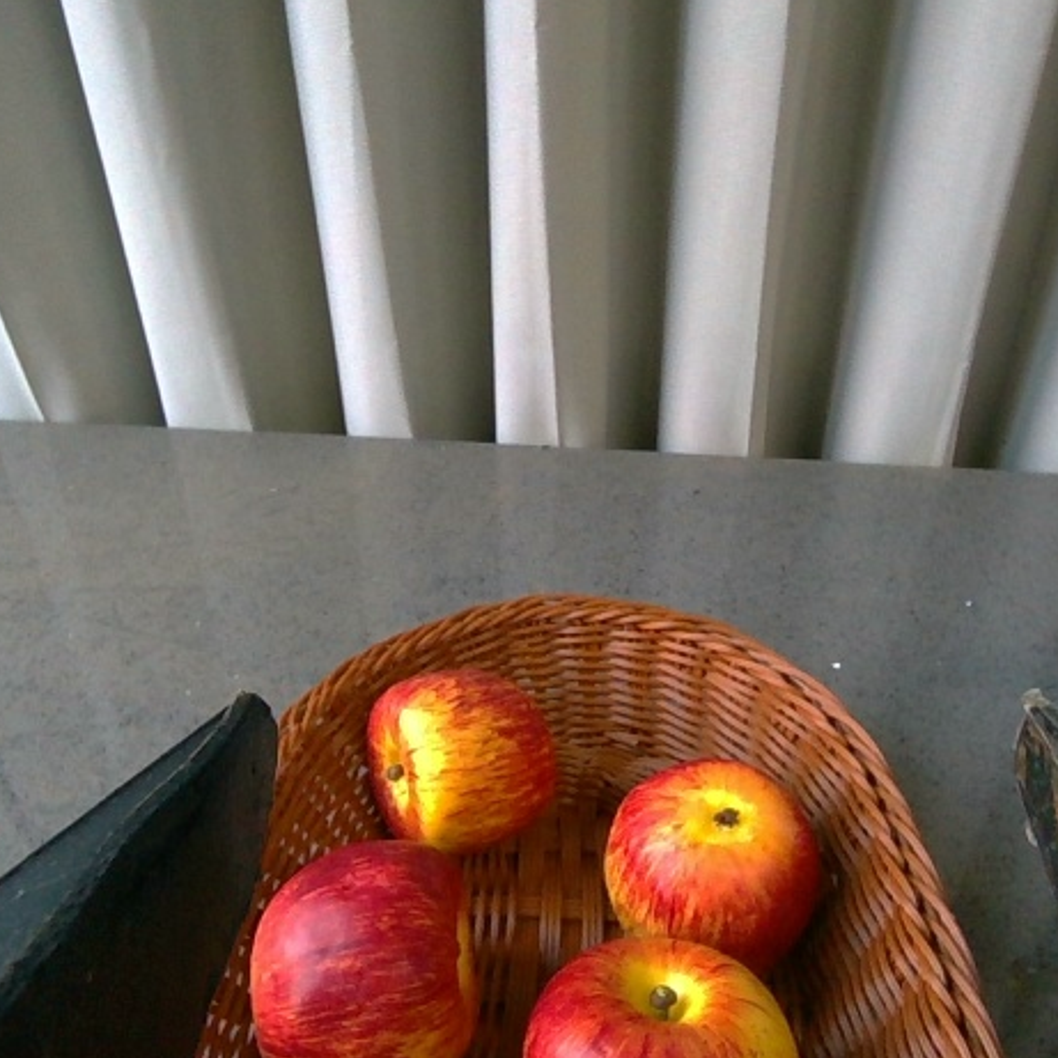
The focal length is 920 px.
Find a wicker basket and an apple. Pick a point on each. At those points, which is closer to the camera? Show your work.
Wicker basket: pixel (643, 685), depth ≈ 39.7 cm
Apple: pixel (363, 983), depth ≈ 23.5 cm
Compare the depths: 23.5 < 39.7
Closer: apple
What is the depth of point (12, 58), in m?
0.583
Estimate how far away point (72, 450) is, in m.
0.691
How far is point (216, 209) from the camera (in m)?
0.615
